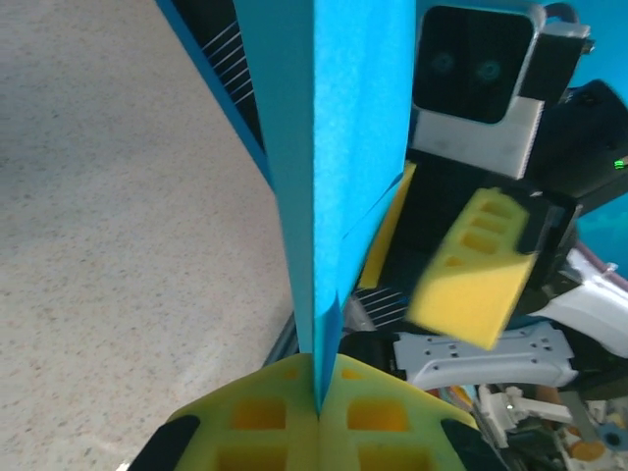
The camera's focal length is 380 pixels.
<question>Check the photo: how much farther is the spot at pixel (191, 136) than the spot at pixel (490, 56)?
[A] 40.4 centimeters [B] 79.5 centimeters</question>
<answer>[A] 40.4 centimeters</answer>
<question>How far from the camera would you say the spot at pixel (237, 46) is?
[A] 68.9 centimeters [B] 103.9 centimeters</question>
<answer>[A] 68.9 centimeters</answer>
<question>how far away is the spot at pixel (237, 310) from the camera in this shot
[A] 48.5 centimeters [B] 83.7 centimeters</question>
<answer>[A] 48.5 centimeters</answer>
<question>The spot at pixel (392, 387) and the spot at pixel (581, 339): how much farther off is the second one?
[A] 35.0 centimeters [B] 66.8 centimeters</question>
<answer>[A] 35.0 centimeters</answer>
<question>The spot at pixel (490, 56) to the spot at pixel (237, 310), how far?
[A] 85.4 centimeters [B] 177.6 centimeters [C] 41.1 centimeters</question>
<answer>[C] 41.1 centimeters</answer>
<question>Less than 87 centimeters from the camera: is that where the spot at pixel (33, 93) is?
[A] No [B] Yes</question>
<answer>[B] Yes</answer>
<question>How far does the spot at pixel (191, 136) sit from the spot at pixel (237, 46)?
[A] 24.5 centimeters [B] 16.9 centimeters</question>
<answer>[A] 24.5 centimeters</answer>
